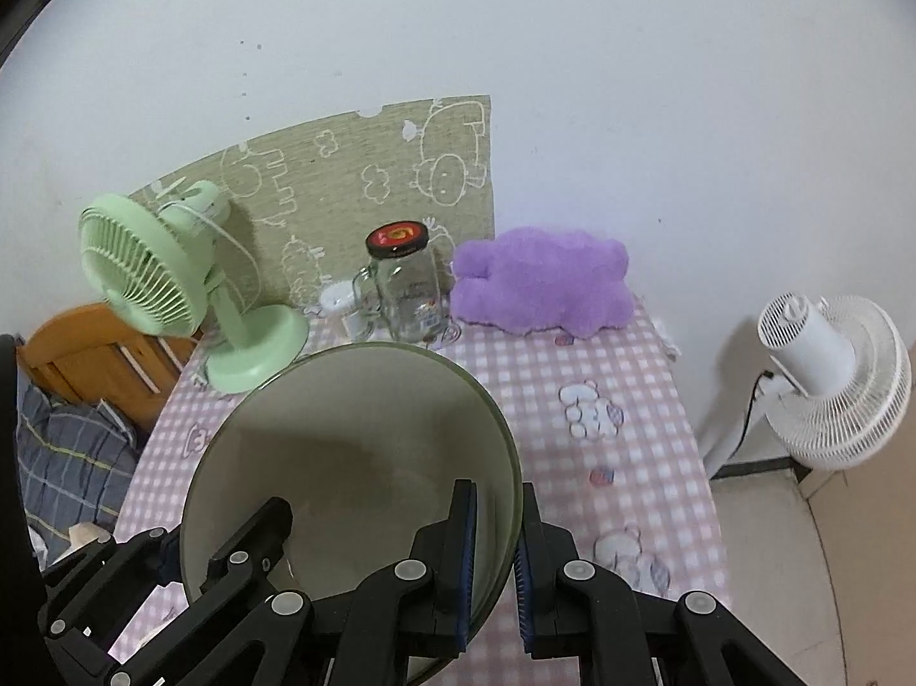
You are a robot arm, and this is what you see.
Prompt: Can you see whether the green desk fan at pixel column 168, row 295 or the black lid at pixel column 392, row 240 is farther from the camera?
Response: black lid

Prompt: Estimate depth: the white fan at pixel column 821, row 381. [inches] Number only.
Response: 16.4

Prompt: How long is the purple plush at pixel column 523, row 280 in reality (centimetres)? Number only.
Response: 21.5

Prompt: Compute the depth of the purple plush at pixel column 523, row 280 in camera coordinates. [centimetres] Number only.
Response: 45.0

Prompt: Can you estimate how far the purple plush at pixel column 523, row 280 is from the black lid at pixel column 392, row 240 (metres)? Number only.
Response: 0.159

